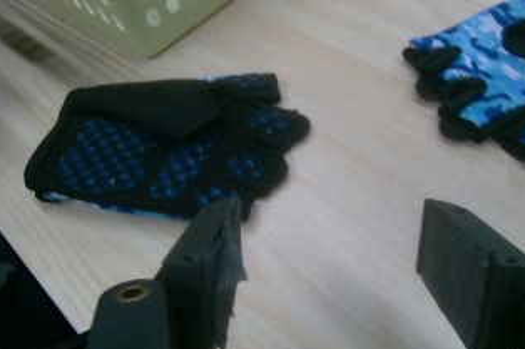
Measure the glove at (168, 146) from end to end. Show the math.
Real size ≈ 12.1 cm
Edges: (39, 146), (290, 146)
Size in the image = 290 − 39 = 251 px
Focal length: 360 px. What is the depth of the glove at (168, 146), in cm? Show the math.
Distance = focal length × real size / size in the image = 360 × 12.1 / 251 = 17.4 cm
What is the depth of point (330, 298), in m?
0.138
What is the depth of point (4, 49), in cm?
24.1
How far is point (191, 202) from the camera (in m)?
0.154
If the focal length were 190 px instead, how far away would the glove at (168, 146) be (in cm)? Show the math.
Distance = focal length × real size / size in the image = 190 × 12.1 / 251 = 9.2 cm
